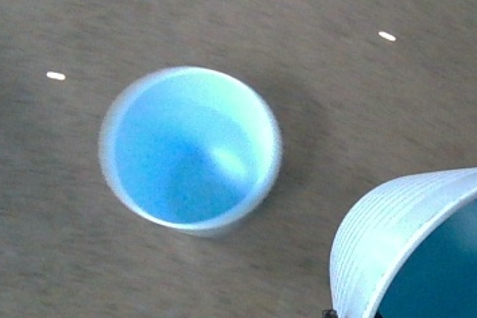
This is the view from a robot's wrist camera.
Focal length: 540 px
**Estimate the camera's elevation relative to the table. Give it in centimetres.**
It's 31.3 cm up.

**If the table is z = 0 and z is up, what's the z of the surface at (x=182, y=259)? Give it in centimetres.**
Its height is 0.0 cm.

